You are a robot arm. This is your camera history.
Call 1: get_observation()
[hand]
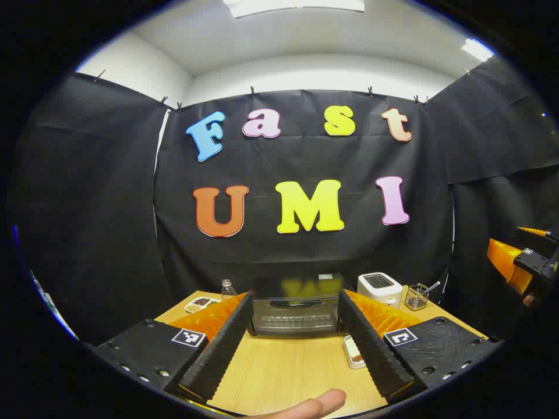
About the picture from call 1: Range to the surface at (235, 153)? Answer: 0.965 m
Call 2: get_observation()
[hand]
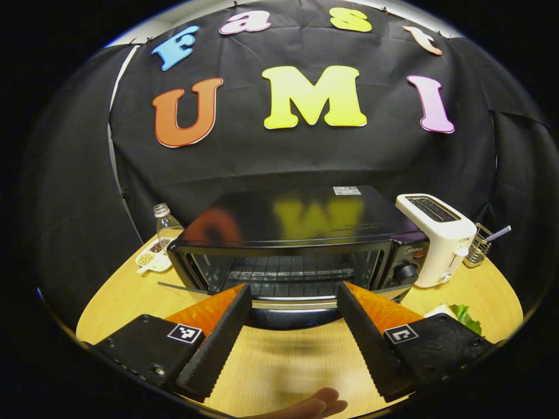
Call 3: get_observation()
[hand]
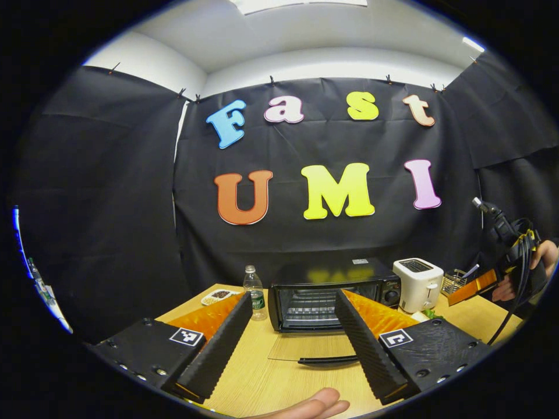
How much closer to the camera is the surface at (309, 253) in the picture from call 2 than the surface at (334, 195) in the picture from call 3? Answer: 0.648 m
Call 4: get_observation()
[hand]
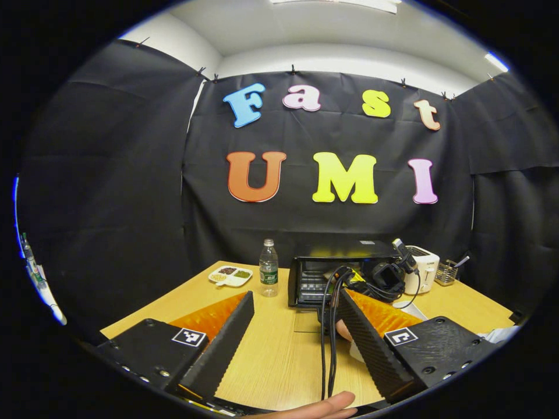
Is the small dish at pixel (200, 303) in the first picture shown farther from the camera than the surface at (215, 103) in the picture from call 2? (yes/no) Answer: yes
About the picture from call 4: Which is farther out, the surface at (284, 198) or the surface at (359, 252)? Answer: the surface at (284, 198)
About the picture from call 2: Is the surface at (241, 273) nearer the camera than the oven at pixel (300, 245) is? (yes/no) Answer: no
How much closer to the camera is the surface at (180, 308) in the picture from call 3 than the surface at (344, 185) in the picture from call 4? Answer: 0.354 m
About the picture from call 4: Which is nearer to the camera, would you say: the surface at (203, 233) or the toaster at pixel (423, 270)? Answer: the toaster at pixel (423, 270)
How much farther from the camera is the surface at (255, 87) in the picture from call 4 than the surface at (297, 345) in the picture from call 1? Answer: 0.518 m
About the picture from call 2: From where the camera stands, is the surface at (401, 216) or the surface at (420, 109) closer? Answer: the surface at (401, 216)
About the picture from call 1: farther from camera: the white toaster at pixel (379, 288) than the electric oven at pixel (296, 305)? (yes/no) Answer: yes
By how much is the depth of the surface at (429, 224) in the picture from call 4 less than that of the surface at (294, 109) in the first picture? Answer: 0.216 m
